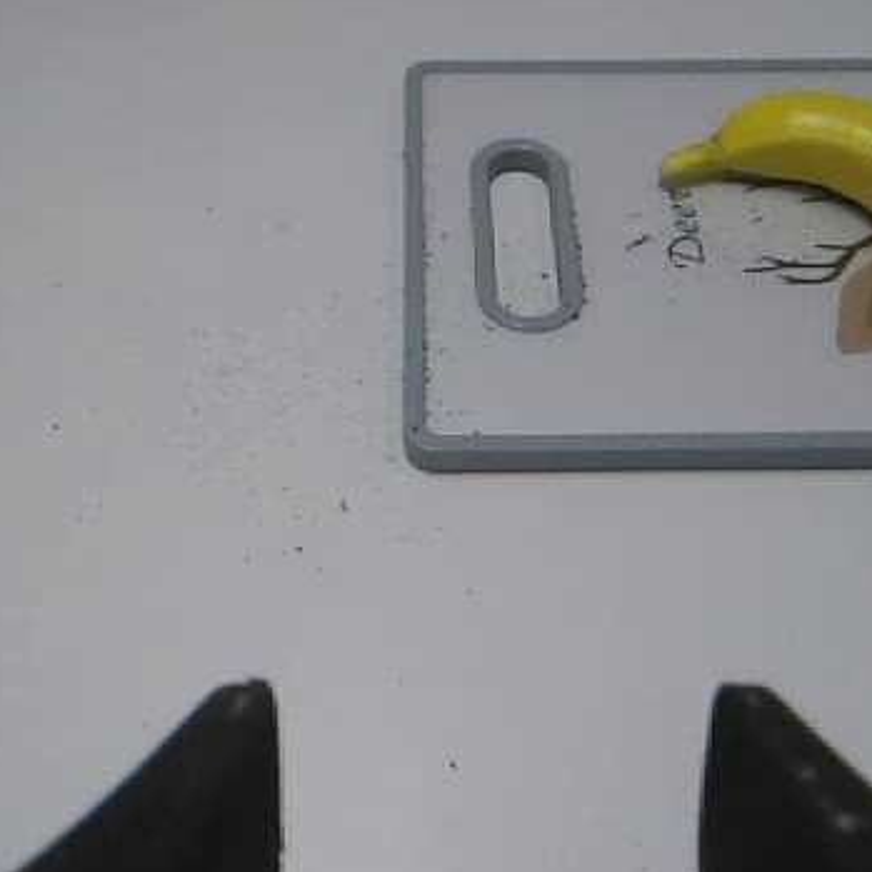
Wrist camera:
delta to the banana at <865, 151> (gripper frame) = Right: 14.9 centimeters / up: 1.5 centimeters / forward: 38.6 centimeters
